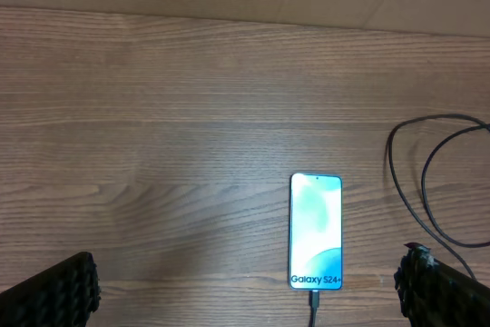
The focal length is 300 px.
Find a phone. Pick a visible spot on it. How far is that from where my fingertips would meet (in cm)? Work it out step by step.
Where the fingertips would meet: at (236, 268), depth ≈ 9.5 cm
Phone: at (316, 250), depth ≈ 40.8 cm
Forward = object depth − fingertip depth = 40.8 − 9.5 = 31.3 cm
Right of the fingertips ≈ 10.7 cm
Down from the fingertips ≈ 8.6 cm
Straight-line distance = √(forward² + right² + down²) = √(31.3² + 10.7² + 8.6²) = 34.2 cm
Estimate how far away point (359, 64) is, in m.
0.47
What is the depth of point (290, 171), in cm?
42.9
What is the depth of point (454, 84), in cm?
48.8
